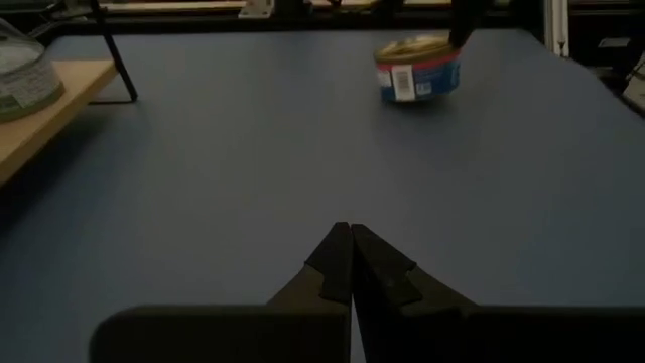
Q1. Compared with the spot at <517, 202>, is the spot at <215, 62> closer to the camera?
A1. No.

Q2. Could you estimate how far the spot at <354, 65> is from the camera? (Unit: inches)
A2. 16.1

Q3. Say the depth of the spot at <178, 198>. (Unit: inches)
A3. 9.6

Q4. which is deeper the spot at <136, 61> or the spot at <228, 125>
A4. spot at <136, 61>

Q5. What is the distance between the camera and the spot at <165, 297>? (Unit: inches)
A5. 7.4

